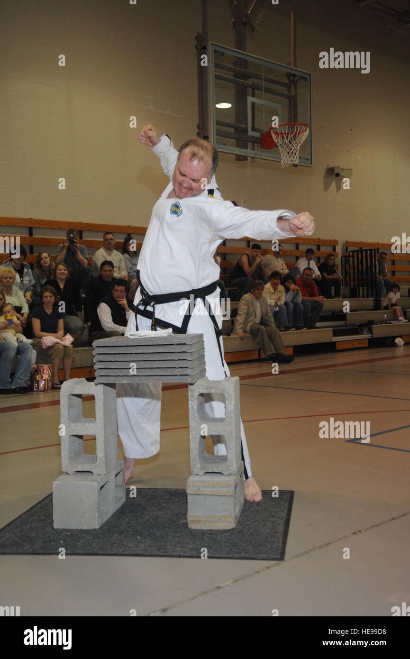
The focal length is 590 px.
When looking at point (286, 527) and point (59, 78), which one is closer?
point (286, 527)

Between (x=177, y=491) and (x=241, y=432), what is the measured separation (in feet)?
1.57

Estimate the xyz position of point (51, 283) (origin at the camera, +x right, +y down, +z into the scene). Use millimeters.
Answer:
(-1880, -562, 7188)

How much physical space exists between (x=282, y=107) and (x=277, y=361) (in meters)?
3.90

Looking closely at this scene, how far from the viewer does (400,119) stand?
14.2m

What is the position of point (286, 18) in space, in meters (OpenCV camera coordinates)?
(1.59, -6.10, 11.48)

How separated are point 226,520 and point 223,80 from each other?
7.40 metres

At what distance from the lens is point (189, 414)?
243 cm

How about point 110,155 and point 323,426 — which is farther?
point 110,155

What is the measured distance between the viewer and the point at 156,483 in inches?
120

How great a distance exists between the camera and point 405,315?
1295cm

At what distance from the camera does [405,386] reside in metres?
6.01

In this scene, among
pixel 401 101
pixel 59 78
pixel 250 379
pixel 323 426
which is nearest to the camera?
pixel 323 426

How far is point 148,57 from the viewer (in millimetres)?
9586

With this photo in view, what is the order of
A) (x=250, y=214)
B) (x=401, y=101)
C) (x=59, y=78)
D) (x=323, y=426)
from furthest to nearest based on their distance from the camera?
(x=401, y=101), (x=59, y=78), (x=323, y=426), (x=250, y=214)

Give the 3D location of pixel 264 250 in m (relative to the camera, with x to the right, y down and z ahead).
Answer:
(1.15, -1.53, 11.30)

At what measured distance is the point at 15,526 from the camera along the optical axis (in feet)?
7.94

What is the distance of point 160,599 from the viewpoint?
5.80ft

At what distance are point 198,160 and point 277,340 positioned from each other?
6107mm

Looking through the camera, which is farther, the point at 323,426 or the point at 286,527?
the point at 323,426

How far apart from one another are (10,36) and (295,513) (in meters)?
7.84

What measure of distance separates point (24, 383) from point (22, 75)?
4.53 metres

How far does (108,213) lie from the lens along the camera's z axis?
29.8 ft
